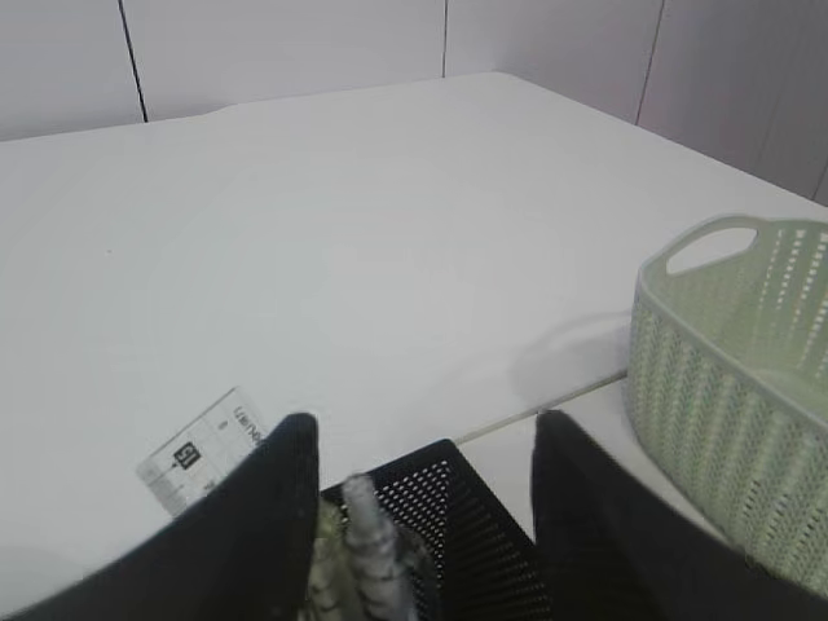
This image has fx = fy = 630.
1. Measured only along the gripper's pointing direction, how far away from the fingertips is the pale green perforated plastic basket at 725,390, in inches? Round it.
~5 inches
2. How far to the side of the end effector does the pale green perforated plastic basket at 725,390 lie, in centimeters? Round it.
12 centimeters right
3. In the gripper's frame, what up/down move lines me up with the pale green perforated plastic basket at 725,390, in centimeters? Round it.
5 centimeters down
